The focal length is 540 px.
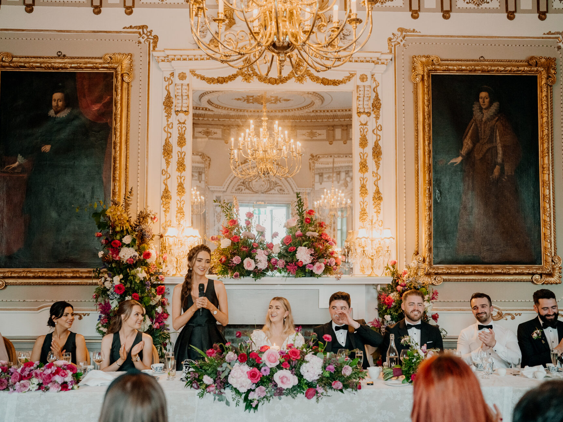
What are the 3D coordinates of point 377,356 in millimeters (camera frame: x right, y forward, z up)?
(1035, 5791, -1577)

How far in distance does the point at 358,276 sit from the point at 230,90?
2.78 metres

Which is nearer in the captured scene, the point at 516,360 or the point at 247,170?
the point at 516,360

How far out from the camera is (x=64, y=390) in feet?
11.8

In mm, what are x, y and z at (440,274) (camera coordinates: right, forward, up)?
(1920, 6500, -765)

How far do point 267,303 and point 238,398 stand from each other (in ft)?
8.93

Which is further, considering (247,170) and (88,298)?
(247,170)

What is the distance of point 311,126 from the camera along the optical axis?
315 inches

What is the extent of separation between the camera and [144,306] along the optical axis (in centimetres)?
571

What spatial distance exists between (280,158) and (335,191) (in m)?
0.94

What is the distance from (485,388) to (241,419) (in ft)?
5.53

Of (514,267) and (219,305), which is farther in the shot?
(514,267)

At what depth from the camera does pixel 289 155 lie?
8087 millimetres

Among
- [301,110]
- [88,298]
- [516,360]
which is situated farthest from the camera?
[301,110]

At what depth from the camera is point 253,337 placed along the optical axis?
14.5 ft

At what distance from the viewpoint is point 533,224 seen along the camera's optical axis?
21.6 ft

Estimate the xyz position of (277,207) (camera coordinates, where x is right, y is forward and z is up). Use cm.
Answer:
(-6, 777, 5)

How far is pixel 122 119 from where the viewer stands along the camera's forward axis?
6.54 metres

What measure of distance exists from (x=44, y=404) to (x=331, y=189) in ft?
17.4

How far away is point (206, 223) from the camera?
7.58m

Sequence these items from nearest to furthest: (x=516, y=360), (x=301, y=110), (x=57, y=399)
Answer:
(x=57, y=399)
(x=516, y=360)
(x=301, y=110)

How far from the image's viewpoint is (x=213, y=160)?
779 cm

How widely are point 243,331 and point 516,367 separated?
293cm
